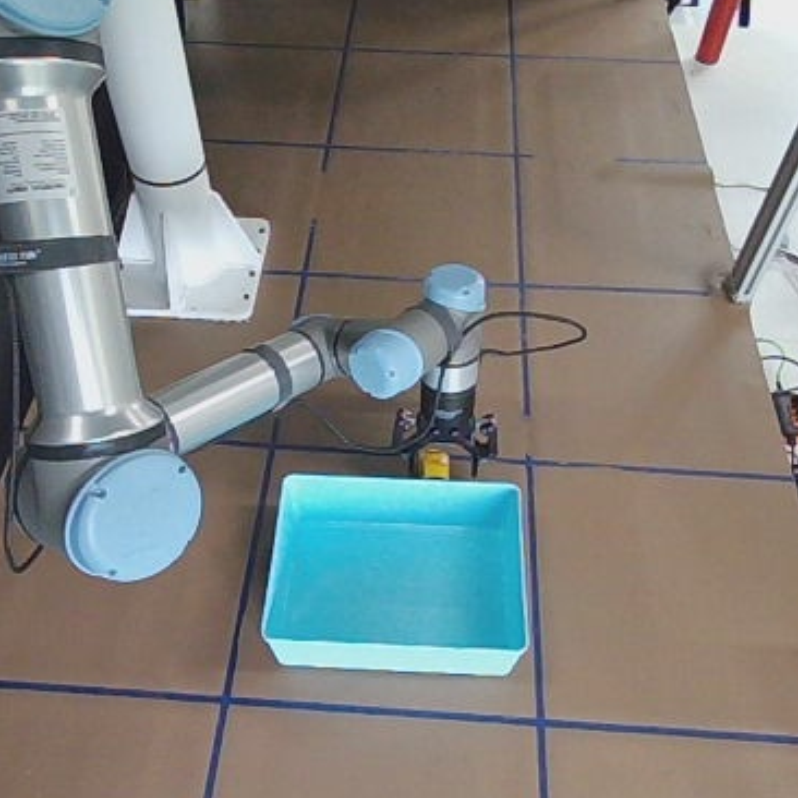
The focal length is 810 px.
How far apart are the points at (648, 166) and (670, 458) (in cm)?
75.1
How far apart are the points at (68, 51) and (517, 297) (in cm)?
99.5
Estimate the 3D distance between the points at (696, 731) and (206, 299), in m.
1.031
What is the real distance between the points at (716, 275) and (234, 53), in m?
1.251
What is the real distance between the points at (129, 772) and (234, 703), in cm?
14.6
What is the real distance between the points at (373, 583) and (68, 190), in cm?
66.1
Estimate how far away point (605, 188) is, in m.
1.631
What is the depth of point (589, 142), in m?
1.721
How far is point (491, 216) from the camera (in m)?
1.576
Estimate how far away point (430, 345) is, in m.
0.931
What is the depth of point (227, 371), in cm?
91.2
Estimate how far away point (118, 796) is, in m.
0.957
